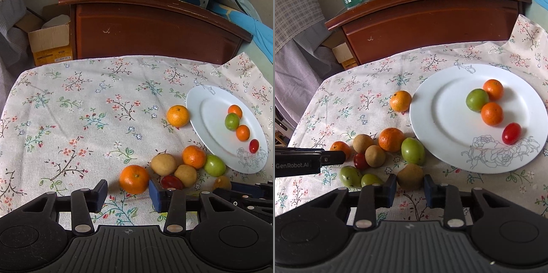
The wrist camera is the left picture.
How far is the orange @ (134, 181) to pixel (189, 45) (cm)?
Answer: Straight line: 35.5 cm.
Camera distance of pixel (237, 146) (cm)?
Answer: About 23.7 cm from the camera.
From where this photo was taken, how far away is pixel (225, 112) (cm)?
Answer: Its depth is about 28.3 cm.
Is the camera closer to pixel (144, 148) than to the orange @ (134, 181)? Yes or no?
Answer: no
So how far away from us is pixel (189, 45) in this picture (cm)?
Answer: Pixel (189, 45) sits about 33.1 cm away.
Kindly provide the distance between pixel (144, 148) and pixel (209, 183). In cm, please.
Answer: Best guess: 10.4 cm.
